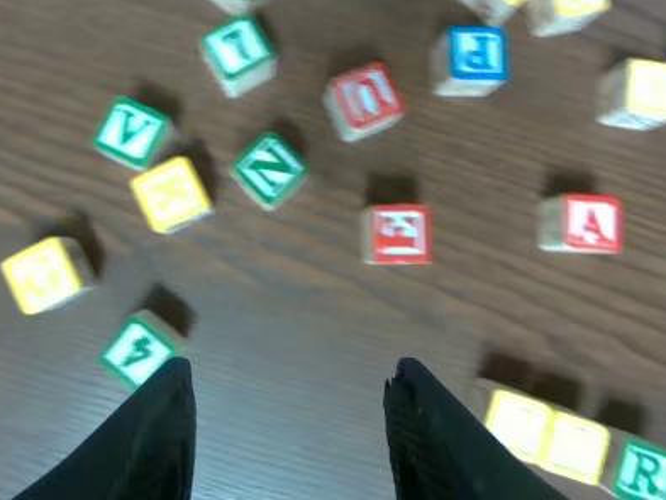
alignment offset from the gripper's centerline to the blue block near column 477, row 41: 10.4 cm right / 1.6 cm up.
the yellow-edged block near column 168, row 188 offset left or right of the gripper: 6.0 cm left.
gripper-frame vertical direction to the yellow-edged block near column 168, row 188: Down.
